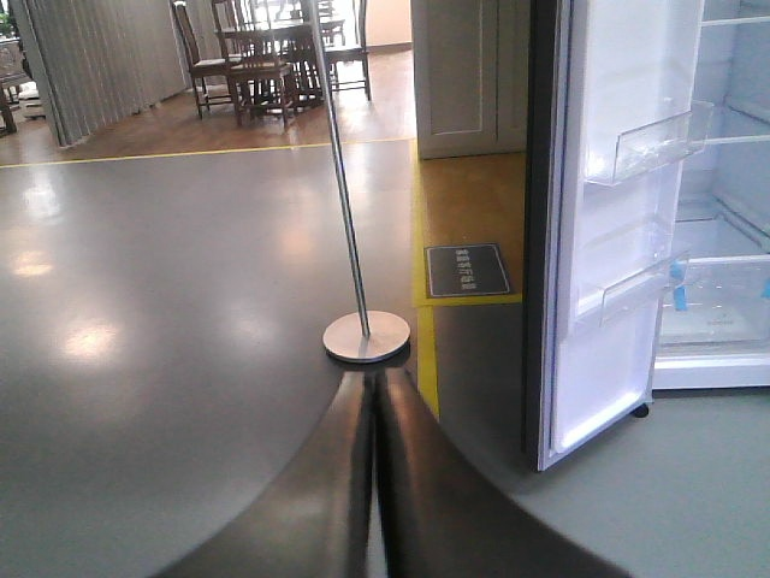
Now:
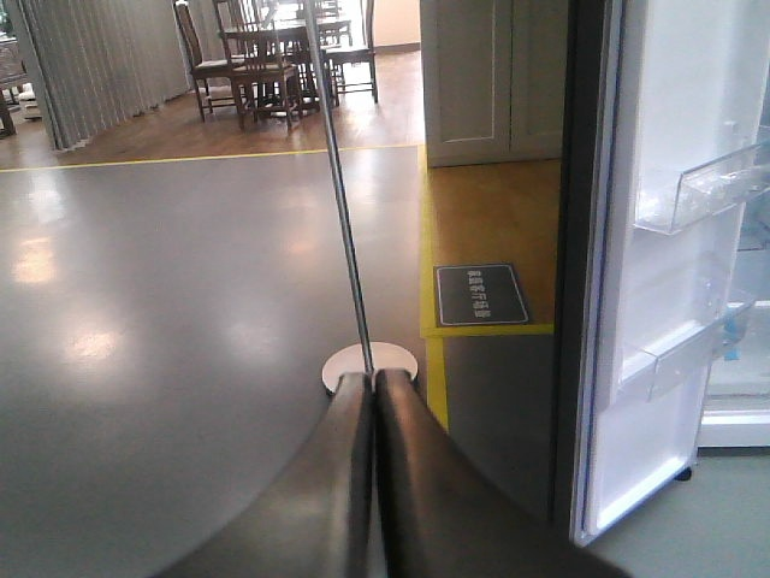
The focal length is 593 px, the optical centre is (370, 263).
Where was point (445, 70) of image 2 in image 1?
[435, 67]
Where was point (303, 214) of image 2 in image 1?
[301, 203]
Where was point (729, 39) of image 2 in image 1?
[663, 28]
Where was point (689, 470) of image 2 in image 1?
[645, 407]
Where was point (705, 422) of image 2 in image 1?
[658, 366]
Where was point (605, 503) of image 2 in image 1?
[570, 427]
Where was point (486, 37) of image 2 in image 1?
[473, 36]
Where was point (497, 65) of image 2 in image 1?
[484, 62]
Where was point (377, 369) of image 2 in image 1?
[373, 335]
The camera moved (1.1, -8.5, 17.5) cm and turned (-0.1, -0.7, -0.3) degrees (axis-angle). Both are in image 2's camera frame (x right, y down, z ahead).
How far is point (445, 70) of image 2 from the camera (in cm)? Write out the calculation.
Match in image 1: (435, 67)
Lens distortion: small
Without the rotation = (435, 67) rotated by (0.1, 0.7, 0.3) degrees = (443, 66)
Parallax in y = 66 − 70 = -4 px, too small to triangulate
Estimated depth ≈ 332.0 cm
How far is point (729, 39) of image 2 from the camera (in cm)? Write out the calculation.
Match in image 1: (663, 28)
Lens distortion: small
Without the rotation = (663, 28) rotated by (0.1, 0.7, 0.3) degrees = (674, 27)
Parallax in x = 674 − 729 = -55 px
Pixels from centre = 674 − 370 = 304 px
Depth = (focal length × move right − pixels from centre × move ahead) / parallax = (593 × 1.1 − 304 × 17.5) / (-55) = (652.3 − 5320) / (-55) = -4667.7 / (-55) = 84.9 cm
